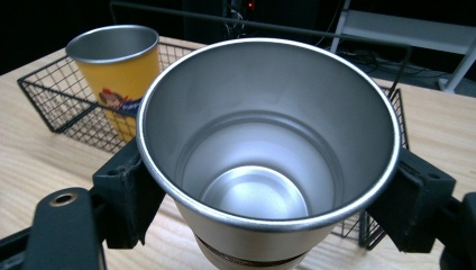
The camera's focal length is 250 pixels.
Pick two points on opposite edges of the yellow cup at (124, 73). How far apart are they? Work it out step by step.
Physical size ≈ 7.2 cm
Edge pixels: (95, 93), (157, 53)
Size in pixels = √((157 - 95)² + (93 - 53)²) = 74 px
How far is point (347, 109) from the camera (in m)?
0.087
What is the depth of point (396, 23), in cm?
141.0
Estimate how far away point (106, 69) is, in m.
0.211
